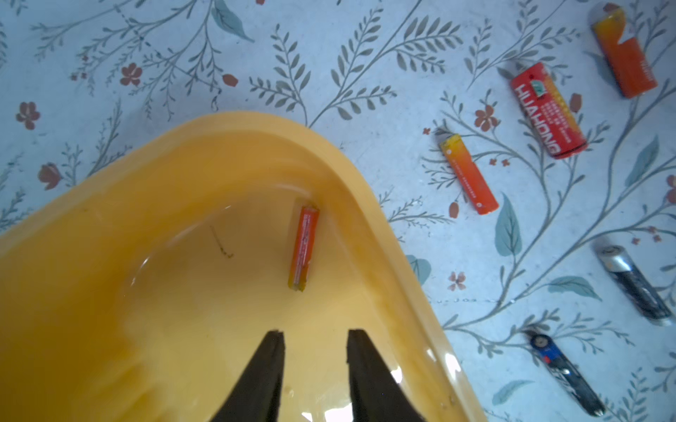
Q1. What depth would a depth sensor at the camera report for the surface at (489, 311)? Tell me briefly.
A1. Maybe 13.2 cm.

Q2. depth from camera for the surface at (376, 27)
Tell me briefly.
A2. Around 13.7 cm.

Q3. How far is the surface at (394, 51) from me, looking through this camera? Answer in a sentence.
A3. Its depth is about 13.6 cm.

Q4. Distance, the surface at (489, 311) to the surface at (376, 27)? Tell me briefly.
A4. Looks like 16.4 cm.

